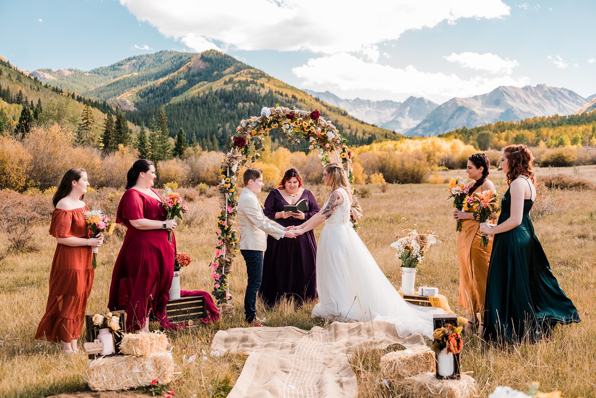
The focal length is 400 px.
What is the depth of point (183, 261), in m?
6.309
